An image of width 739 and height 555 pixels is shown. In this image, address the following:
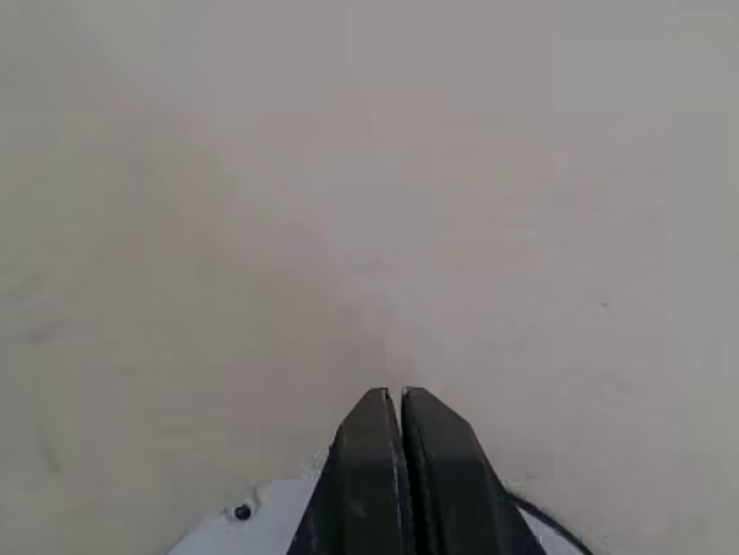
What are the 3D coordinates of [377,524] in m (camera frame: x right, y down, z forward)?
(0.001, 0.024, 0.068)

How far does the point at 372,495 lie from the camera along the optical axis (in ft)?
0.235

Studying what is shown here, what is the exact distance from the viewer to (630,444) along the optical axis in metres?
0.128

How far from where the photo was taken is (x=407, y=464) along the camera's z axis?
8.3 centimetres

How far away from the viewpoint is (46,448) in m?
0.120

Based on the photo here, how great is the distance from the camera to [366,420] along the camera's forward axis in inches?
3.50

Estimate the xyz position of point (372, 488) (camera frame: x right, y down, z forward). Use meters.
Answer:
(0.000, 0.023, 0.073)

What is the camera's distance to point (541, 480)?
0.403 feet

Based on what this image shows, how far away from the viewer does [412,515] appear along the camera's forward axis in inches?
2.89

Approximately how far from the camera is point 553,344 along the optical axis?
140 millimetres

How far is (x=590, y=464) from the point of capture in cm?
12.5
